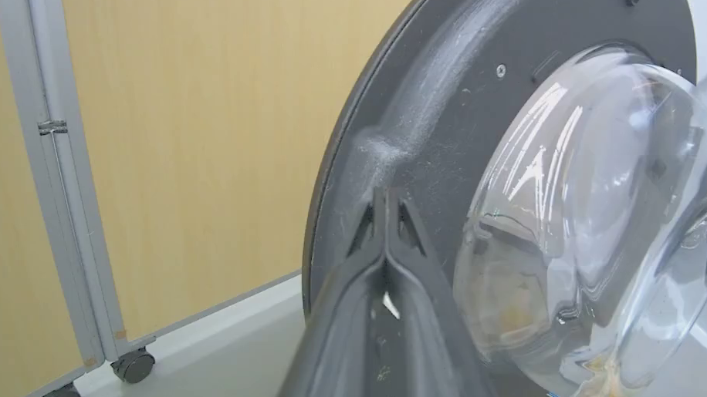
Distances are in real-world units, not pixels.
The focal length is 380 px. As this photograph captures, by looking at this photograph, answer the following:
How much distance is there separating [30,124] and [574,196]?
0.658 m

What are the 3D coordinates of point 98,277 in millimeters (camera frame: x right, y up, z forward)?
(-412, -128, 657)

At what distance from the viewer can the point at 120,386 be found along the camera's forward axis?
752 mm

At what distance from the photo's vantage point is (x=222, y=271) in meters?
0.817

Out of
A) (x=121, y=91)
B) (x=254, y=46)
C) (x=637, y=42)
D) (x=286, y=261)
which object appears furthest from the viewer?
(x=286, y=261)

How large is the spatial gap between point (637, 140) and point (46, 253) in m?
0.750

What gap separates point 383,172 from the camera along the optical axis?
0.650 feet

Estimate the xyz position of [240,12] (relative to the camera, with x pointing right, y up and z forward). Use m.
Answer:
(-0.196, 0.323, 0.657)

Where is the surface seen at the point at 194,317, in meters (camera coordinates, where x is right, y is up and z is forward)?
(-0.316, -0.239, 0.804)

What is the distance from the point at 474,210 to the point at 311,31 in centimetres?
65.3

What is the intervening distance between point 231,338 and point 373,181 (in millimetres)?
790

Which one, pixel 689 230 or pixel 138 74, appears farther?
pixel 138 74

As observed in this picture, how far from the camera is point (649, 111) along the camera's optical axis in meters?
0.226

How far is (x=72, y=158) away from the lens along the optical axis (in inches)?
22.72

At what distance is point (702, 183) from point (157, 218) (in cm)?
73.9

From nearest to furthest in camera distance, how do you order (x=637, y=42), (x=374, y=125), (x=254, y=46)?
(x=374, y=125)
(x=637, y=42)
(x=254, y=46)

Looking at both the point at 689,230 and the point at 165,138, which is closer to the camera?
the point at 689,230

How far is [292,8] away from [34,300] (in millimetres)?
638

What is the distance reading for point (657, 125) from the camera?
0.745 ft

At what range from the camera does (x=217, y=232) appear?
776 millimetres

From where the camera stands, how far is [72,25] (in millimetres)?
520

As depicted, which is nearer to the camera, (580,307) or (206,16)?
(580,307)

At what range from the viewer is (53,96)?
1.767 feet
